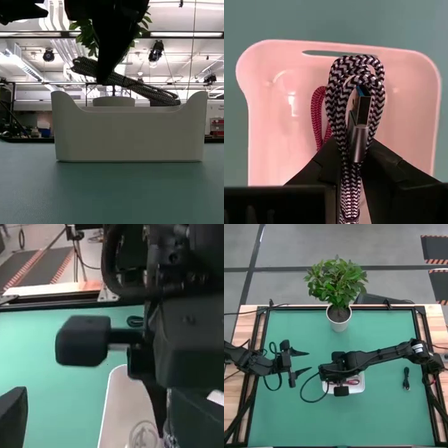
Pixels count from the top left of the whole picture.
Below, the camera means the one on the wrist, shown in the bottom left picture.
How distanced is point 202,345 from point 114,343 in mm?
84

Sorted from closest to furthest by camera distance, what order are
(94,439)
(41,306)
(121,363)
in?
1. (94,439)
2. (121,363)
3. (41,306)

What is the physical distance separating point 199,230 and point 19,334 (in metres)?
0.639

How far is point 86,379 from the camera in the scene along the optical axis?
1.696ft

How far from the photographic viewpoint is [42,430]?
422 millimetres

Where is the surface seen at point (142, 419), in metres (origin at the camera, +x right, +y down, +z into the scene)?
(0.040, 0.115, 0.399)

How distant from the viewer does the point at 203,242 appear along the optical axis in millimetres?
112

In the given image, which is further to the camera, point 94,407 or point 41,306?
point 41,306

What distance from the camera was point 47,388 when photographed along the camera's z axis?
1.669 ft

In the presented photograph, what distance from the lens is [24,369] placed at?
0.570 metres

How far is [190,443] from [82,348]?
12.4 cm

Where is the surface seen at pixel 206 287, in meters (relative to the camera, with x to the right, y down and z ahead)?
(0.057, -0.030, 0.189)

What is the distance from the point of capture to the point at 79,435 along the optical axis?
1.345 ft

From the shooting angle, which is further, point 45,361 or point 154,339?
point 45,361

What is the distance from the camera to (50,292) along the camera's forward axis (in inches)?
34.54

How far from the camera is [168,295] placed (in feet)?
0.616

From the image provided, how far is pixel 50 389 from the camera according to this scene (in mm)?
505

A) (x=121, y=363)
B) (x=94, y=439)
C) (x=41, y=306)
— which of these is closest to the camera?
(x=94, y=439)

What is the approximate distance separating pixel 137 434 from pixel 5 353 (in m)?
0.379

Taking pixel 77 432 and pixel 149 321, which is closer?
pixel 149 321

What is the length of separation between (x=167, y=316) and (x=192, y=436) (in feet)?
0.282

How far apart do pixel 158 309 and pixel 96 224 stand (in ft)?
3.539

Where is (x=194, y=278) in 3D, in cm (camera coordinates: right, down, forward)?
(4.9, -3.5, 18.8)
